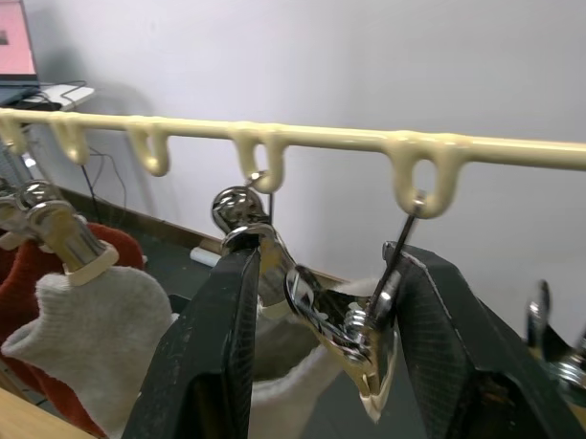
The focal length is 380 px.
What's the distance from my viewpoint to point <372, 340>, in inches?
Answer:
3.7
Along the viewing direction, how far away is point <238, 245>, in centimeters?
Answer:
10.0
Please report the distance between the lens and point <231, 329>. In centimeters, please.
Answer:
6.5
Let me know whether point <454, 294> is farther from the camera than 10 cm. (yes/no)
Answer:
No
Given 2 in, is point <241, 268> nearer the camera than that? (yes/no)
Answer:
No
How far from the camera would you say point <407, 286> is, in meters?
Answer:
0.086
